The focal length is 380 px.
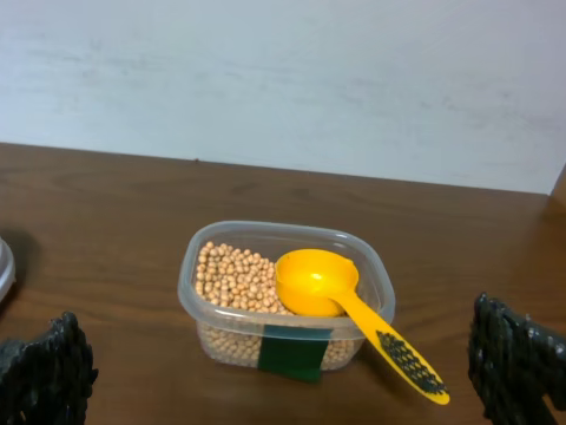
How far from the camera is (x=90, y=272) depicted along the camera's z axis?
1.183ft

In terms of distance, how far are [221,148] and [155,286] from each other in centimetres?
30.3

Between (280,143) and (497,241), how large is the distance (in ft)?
1.118

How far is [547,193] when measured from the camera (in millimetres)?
699

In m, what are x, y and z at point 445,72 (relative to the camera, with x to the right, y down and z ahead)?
(0.242, -0.209, 0.579)

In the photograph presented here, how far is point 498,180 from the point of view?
0.677 m

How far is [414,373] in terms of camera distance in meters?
0.219

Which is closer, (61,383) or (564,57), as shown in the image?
(61,383)

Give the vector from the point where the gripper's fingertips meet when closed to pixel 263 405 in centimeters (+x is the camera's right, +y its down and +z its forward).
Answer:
(-1.0, 10.3, 17.6)

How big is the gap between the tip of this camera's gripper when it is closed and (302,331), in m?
0.163

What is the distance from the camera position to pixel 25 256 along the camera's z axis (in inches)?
14.36

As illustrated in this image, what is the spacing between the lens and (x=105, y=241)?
405 mm

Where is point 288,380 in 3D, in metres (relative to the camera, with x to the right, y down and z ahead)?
(0.004, 0.128, 0.292)

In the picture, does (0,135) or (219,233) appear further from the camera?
(0,135)

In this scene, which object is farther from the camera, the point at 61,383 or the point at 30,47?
the point at 30,47

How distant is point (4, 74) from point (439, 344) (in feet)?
2.129

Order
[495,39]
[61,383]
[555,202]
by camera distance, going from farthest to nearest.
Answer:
[555,202]
[495,39]
[61,383]

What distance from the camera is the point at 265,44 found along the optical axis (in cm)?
53.7

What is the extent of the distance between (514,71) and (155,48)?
1.753ft

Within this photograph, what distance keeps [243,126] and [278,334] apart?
407 millimetres

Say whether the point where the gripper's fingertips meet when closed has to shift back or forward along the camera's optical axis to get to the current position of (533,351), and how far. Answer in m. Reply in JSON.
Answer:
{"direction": "back", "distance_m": 0.021}

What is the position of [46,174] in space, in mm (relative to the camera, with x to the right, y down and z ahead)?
(-325, -53, 510)

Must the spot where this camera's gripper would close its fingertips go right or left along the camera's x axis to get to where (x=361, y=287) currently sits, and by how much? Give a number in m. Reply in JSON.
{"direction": "right", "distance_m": 0.069}

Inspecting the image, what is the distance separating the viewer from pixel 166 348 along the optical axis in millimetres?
300

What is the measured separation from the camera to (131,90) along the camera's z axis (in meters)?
0.551

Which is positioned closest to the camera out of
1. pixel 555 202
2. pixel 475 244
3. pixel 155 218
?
pixel 155 218

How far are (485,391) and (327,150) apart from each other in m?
0.561
